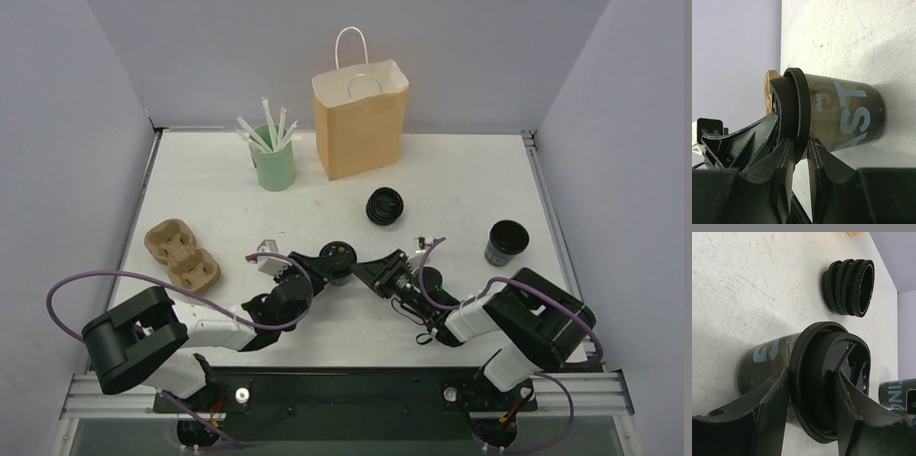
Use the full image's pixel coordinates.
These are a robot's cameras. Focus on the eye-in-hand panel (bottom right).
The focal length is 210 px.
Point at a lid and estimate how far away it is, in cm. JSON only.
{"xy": [813, 378], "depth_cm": 13.4}
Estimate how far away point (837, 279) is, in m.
0.314
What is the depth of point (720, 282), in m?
0.193
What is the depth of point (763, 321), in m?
0.232
